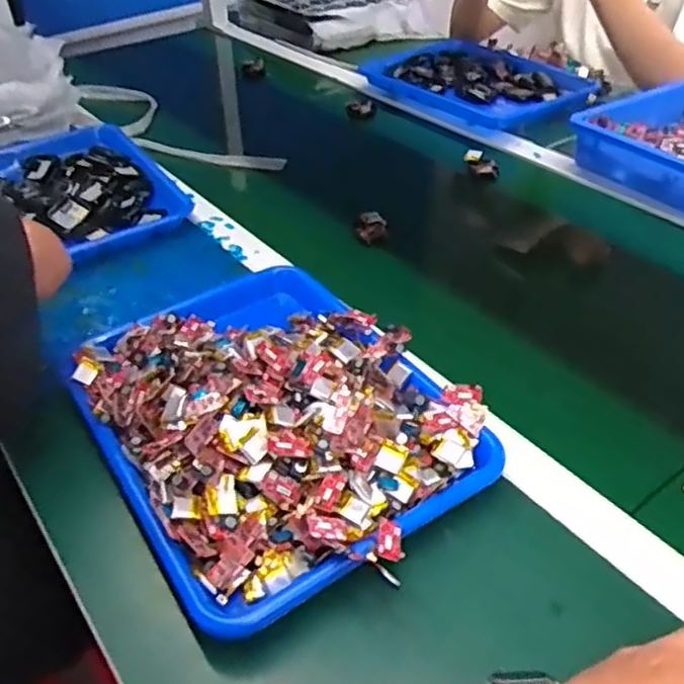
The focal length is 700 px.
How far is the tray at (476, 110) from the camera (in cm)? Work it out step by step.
Endpoints: (360, 67), (598, 88)
Physical size ≈ 39.3 cm
Size in pixels = √((598 - 360)² + (88 - 67)²) = 239 px
Distance from the camera = focal length · physical size / size in pixels = 700 · 39.3 / 239 = 115.1 cm
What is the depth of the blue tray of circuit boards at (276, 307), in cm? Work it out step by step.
Endpoints: (180, 603), (495, 435)
Physical size ≈ 29.0 cm
Size in pixels = √((495 - 180)² + (603 - 435)²) = 357 px
Distance from the camera = focal length · physical size / size in pixels = 700 · 29.0 / 357 = 56.9 cm
